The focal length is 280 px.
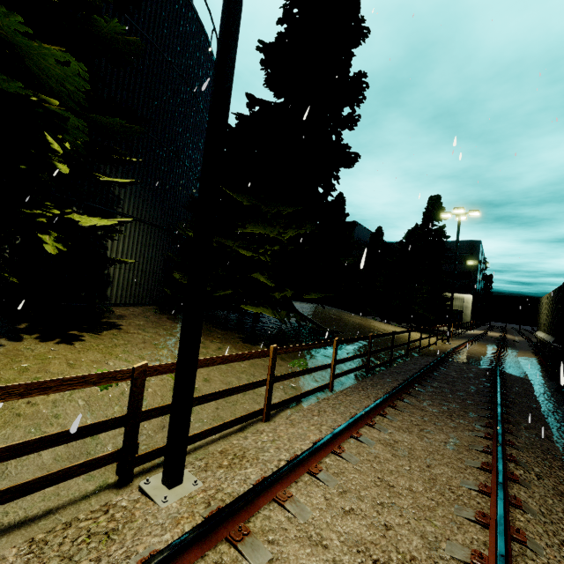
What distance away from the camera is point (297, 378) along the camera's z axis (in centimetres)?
739

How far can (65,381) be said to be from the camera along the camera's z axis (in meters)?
2.83

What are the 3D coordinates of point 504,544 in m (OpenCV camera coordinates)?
(2.08, 2.45, 2.63)

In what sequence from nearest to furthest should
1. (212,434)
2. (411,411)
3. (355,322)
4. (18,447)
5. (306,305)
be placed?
1. (18,447)
2. (212,434)
3. (411,411)
4. (355,322)
5. (306,305)

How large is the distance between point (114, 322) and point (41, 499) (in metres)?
5.45

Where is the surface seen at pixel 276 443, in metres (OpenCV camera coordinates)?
(-0.09, 2.51, 4.38)

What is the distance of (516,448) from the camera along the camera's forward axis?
5062 millimetres

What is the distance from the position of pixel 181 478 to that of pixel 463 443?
479 cm

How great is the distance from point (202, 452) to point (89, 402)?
1923 millimetres

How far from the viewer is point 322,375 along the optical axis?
26.1 ft

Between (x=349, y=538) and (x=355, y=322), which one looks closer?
(x=349, y=538)

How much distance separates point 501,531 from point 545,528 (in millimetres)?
1013

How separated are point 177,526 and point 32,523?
1420 millimetres

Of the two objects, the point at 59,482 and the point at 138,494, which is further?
the point at 138,494

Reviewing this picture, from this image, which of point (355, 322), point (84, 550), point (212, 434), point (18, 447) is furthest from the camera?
point (355, 322)

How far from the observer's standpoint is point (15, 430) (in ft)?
11.6

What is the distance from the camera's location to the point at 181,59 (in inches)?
442

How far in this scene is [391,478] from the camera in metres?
3.82

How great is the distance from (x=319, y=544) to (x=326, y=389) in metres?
4.82

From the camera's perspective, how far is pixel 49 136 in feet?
15.8

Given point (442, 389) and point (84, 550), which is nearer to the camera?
point (84, 550)

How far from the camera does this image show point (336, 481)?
3.60 metres

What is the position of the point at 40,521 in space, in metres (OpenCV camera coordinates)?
(-2.35, 2.33, 2.75)
